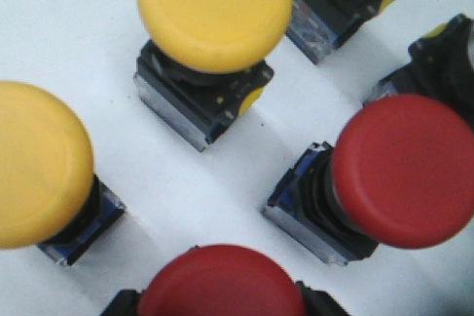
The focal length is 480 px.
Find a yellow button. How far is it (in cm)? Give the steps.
Location: (2, 163)
Endpoints: (3, 82), (3, 247)
Apparent span = 247 - 82 = 165 px
Real span: about 3.7 cm
Depth = focal length * real span / apparent span = 480 * 3.7 / 165 = 10.8 cm
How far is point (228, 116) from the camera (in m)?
0.15
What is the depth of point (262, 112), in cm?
19.2
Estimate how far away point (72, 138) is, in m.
0.11
